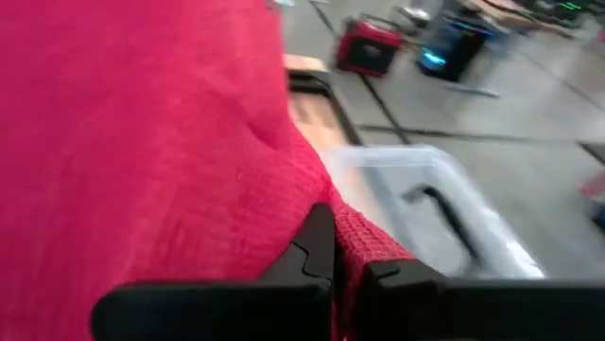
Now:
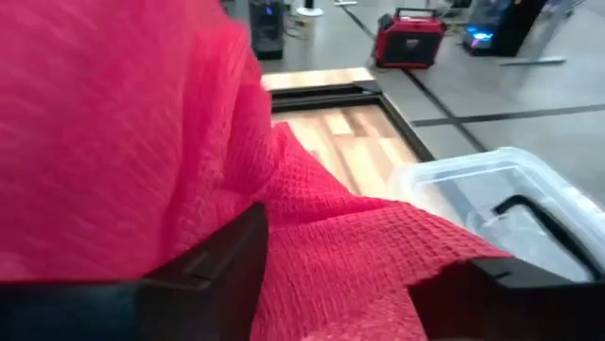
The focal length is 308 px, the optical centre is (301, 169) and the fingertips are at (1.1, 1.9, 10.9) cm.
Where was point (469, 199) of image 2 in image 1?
[387, 185]
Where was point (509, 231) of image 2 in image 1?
[414, 216]
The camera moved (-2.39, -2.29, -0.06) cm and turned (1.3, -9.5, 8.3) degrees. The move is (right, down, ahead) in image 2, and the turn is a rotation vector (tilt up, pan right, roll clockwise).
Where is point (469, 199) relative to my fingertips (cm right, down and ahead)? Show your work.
Match in image 1: (387, 185)
Lens distortion: small
Without the rotation = (387, 185) rotated by (-1.3, 9.5, -8.3) degrees = (447, 176)
Disparity in y = 176 - 199 = -23 px
Pixels from centre = 176 - 169 = 7 px
Depth = (focal length * move down - pixels from centre * move ahead) / disparity = (308 * (-2.29) - 7 * (-0.06)) / (-23) = (-705.32 - (-0.42)) / (-23) = -704.9 / (-23) = 30.6 cm
Right of the camera: about 16.8 cm
Down from the camera: about 3.0 cm
Offset = (right, down, depth) - fingertips = (16.8, 3.0, 30.6) - (1.1, 1.9, 10.9) = (15.7, 1.1, 19.7) cm
Between the fingers? no
